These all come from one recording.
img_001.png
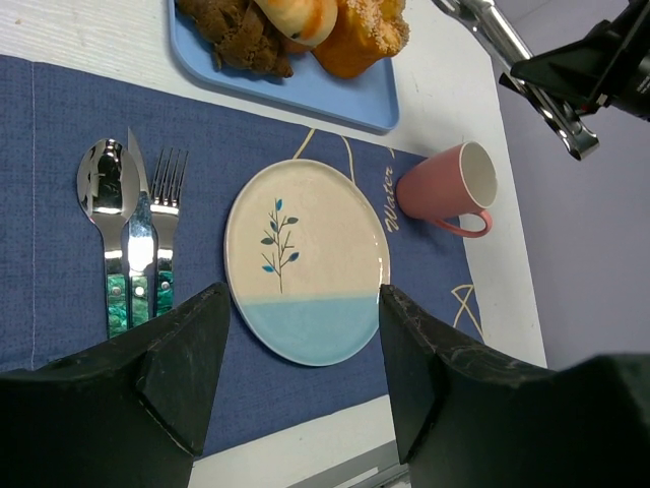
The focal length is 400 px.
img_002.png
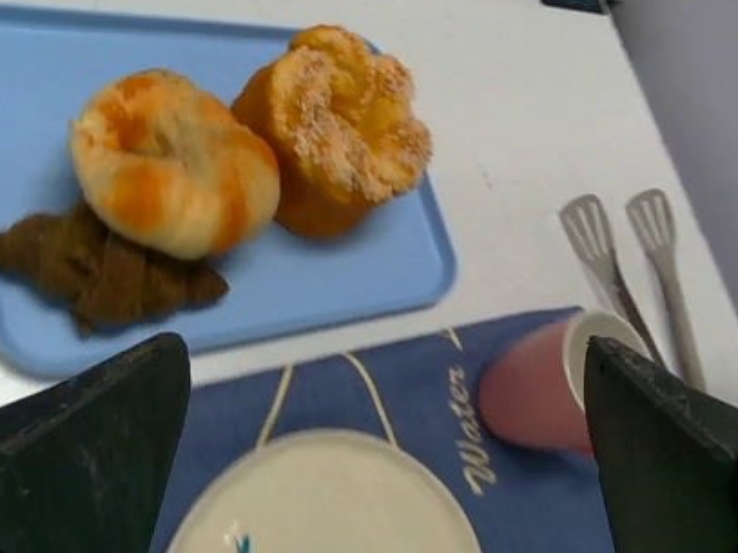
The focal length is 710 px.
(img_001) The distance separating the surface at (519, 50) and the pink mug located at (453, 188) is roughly 15 centimeters.
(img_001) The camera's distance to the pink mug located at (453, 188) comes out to 45 centimeters.
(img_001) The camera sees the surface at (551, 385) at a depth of 4 centimeters.
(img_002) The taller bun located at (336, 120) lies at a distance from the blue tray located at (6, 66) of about 19 centimeters.
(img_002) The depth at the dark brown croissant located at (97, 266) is 36 centimeters.
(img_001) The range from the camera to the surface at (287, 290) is 38 centimeters.
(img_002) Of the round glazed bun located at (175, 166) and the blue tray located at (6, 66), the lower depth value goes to the round glazed bun.
